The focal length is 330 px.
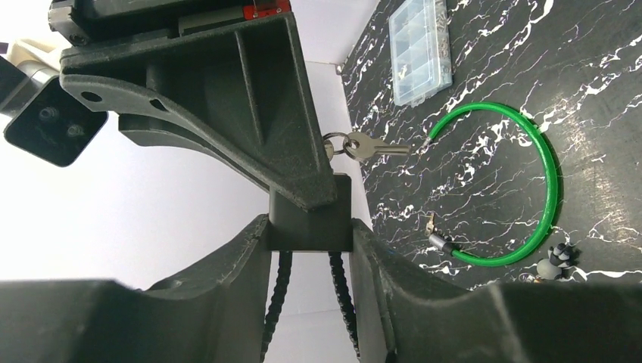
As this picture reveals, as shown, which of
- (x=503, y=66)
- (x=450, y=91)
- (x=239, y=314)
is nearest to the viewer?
(x=239, y=314)

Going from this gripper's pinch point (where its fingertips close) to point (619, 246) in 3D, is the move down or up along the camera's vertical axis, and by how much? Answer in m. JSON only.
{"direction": "down", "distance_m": 0.051}

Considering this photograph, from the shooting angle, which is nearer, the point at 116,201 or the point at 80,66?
the point at 80,66

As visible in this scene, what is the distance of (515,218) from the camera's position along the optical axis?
19.06 inches

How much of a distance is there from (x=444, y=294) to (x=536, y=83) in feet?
1.643

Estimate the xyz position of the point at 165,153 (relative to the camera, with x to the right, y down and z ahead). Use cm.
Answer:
(-37.8, -7.9, 82.4)

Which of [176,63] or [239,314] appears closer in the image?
[239,314]

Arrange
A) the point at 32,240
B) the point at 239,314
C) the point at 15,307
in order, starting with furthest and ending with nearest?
the point at 32,240, the point at 239,314, the point at 15,307

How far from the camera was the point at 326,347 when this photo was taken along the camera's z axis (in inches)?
30.45

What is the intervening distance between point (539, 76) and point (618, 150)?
0.464 feet

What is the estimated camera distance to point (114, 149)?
2.606 feet

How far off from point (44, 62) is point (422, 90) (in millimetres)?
589

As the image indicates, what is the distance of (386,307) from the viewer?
2.66 inches

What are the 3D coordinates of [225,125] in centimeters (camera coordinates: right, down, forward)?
(-3.7, -2.4, 13.4)

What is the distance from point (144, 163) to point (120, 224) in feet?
0.521

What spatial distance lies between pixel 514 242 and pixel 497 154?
137mm

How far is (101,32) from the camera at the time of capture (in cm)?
13.5

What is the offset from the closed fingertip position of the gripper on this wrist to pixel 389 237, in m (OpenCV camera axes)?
(0.189, 0.116, 0.673)

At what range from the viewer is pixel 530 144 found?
1.506 ft

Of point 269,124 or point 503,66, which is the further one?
point 503,66

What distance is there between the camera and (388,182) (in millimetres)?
821

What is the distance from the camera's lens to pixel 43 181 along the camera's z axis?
722 millimetres

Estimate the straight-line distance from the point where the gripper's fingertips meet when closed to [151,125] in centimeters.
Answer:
9.5

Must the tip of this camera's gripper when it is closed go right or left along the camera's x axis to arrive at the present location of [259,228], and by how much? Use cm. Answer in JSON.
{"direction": "left", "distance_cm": 1.9}

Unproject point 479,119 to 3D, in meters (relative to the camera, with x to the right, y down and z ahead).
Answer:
(0.275, -0.108, 0.544)

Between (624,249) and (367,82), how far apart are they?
2.252ft

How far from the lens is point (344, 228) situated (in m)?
0.132
